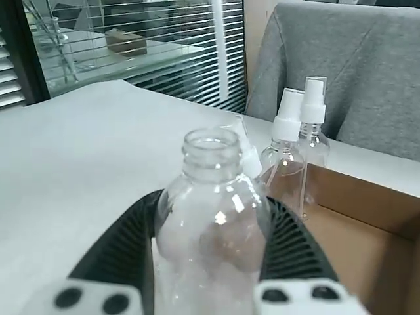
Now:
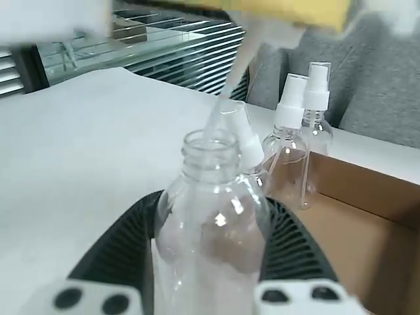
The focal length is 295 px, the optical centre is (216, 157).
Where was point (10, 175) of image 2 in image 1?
[10, 187]
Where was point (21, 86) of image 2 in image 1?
[23, 98]
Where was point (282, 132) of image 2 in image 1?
[280, 144]
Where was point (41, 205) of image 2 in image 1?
[40, 216]
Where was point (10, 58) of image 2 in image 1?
[12, 71]
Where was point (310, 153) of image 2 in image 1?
[308, 165]
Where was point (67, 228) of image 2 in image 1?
[66, 240]
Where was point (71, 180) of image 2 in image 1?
[71, 191]
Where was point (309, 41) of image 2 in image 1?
[306, 54]
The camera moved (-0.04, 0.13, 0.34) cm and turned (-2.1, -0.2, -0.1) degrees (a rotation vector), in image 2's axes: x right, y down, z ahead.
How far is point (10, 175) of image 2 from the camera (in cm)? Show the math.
Same point in image 1: (10, 187)
Lens distortion: small
Corrected for the turn = (10, 187) rotated by (2.1, 0.2, 0.1) degrees = (12, 176)
Shift in x = 12 − 10 = 2 px, too small to triangulate
Estimated depth ≈ 39.4 cm
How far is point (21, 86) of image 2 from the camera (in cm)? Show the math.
Same point in image 1: (23, 98)
Lens distortion: small
Corrected for the turn = (23, 98) rotated by (2.1, 0.2, 0.1) degrees = (23, 86)
Shift in x = 23 − 21 = 2 px, too small to triangulate
Estimated depth ≈ 61.7 cm
